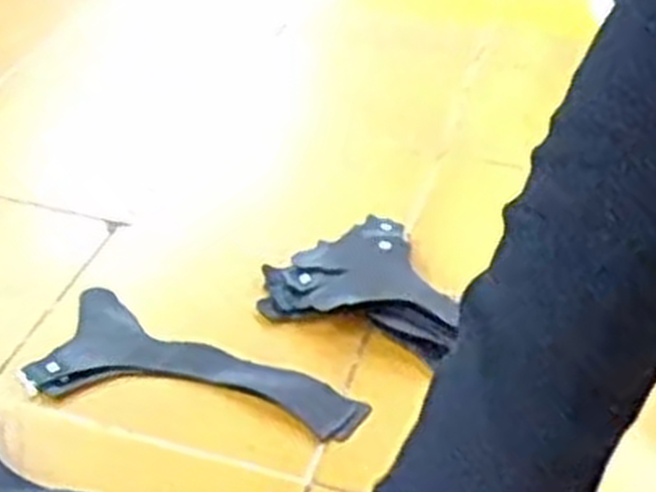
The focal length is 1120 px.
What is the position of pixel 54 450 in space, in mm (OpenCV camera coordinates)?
(-150, 112, 606)

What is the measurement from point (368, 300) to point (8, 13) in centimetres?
72.7

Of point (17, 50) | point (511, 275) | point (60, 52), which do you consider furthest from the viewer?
point (60, 52)

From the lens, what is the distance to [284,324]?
713mm

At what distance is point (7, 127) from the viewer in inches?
54.38

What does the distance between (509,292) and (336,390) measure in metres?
0.355

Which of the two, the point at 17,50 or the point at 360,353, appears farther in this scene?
the point at 17,50

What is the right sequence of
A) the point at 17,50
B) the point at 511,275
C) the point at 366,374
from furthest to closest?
the point at 17,50 → the point at 366,374 → the point at 511,275

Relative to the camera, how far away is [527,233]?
0.340 metres

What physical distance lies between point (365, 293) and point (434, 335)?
0.173 ft

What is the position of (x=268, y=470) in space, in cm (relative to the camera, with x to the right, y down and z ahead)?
(-3.3, 12.2, 61.2)

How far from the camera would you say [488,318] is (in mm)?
328

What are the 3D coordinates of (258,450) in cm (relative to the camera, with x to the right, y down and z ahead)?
(-3.9, 11.4, 62.4)

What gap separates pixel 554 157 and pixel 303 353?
0.363 metres

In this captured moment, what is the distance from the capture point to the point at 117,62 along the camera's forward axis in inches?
63.91

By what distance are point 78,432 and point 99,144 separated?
111.0cm

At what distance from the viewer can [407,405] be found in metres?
0.669

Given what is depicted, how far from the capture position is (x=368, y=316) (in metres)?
0.717

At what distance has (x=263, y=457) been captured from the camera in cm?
62.1

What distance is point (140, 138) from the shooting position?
1.818 meters

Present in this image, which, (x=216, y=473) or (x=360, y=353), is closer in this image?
(x=216, y=473)

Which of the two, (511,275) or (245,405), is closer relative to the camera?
(511,275)

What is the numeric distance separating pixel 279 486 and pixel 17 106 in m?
0.898
